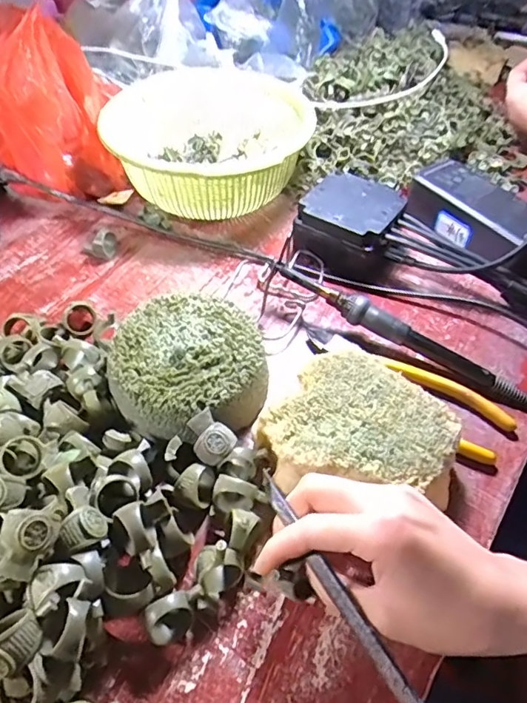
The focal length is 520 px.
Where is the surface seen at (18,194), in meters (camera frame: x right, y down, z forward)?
(-0.250, -0.160, 0.529)

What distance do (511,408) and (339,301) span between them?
0.473ft

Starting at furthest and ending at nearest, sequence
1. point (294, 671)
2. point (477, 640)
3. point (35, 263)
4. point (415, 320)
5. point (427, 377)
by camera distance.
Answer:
point (35, 263) > point (415, 320) > point (427, 377) > point (294, 671) > point (477, 640)

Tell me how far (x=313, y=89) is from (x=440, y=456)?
1.468ft

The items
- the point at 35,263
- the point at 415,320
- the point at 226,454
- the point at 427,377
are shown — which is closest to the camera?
the point at 226,454

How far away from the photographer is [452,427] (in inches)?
12.27

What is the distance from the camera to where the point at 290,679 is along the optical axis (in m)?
0.26

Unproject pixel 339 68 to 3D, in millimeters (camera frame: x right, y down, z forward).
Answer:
(87, -326, 598)

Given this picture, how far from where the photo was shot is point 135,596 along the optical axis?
10.18 inches

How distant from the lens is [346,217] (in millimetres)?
432

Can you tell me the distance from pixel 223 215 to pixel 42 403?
24.1cm

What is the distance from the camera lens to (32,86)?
16.43 inches

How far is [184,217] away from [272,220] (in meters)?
0.09

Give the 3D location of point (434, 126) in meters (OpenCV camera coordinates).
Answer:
(0.180, -0.237, 0.546)

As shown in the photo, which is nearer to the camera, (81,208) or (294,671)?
(294,671)

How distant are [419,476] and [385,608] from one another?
3.17 inches

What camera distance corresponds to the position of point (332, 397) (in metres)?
0.32

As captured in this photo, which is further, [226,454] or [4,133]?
[4,133]

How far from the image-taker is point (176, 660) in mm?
265

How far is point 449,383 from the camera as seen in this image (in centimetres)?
37.2

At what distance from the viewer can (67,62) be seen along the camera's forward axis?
1.610 ft

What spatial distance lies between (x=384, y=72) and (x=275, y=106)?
0.14 metres

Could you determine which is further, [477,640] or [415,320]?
[415,320]
